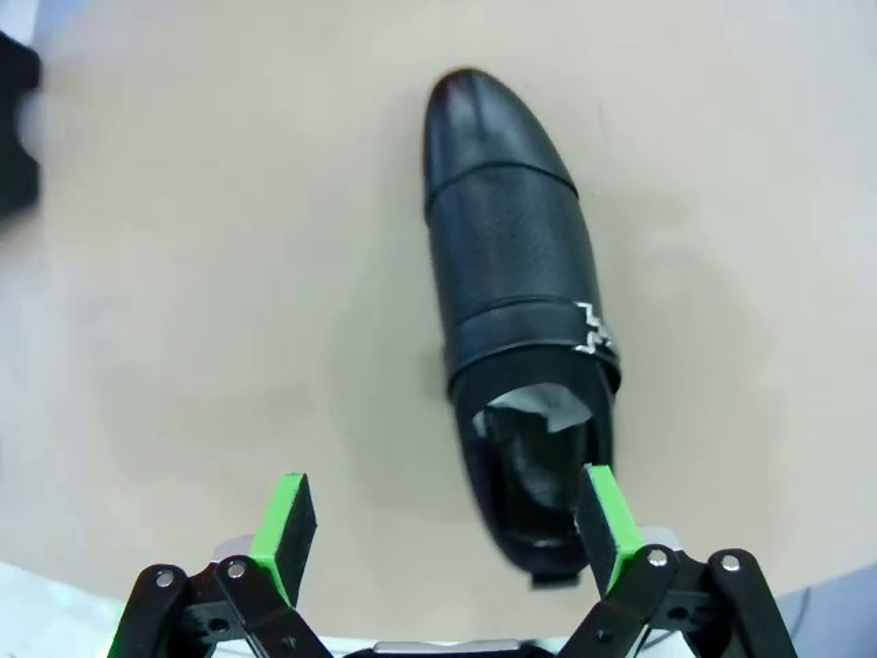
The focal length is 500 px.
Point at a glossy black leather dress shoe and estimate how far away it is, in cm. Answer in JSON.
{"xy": [530, 357], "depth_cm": 20.1}
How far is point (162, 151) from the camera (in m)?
0.31
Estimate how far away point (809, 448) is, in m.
0.28
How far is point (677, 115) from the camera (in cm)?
25.8
